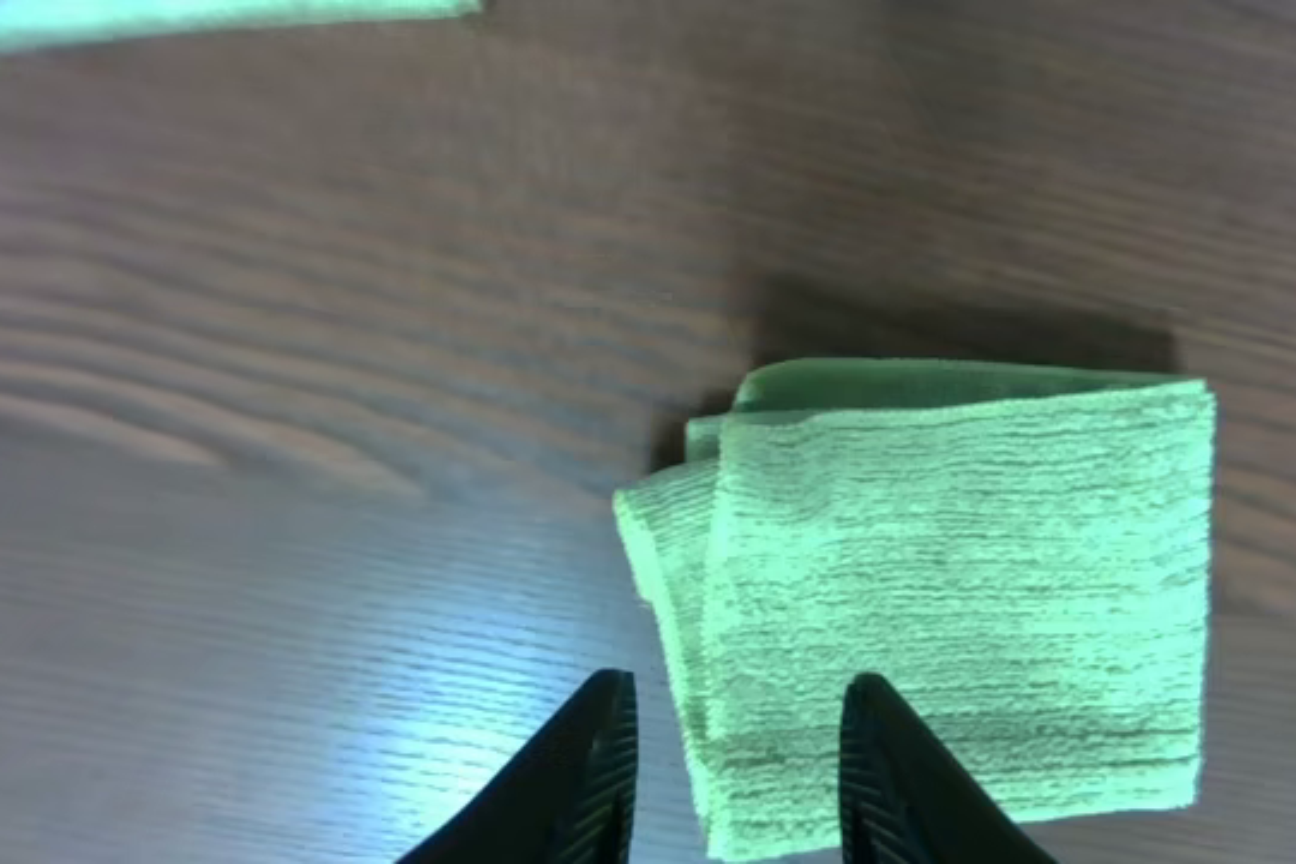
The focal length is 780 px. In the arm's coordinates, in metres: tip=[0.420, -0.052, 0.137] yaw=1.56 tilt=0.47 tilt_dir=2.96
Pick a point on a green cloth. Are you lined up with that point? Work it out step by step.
Green cloth: pixel (927, 524)
Going straight down, the gripper lands at: (692, 560)
Error right in the image ≈ 0.064 m
Error up in the image ≈ 0.010 m
Image right, in the arm's axes = (cos(yaw), sin(yaw)) = (cos(1.56), sin(1.56)) = (0.011, 1.000)
Image up, in the arm's axes = (-sin(yaw), cos(yaw)) = (-1.000, 0.011)
Move = error right × image right + error up × image up = 0.064 × (0.011, 1.000) + 0.010 × (-1.000, 0.011) = (-0.009, 0.064) m
New position = tip + move = (0.420, -0.052) + (-0.009, 0.064) = (0.411, 0.012) m
Length of the move = √((-0.009)² + 0.064²) = 0.065 m
Lined up (within 0.02 m)? 0.065 ≥ 0.02, so no
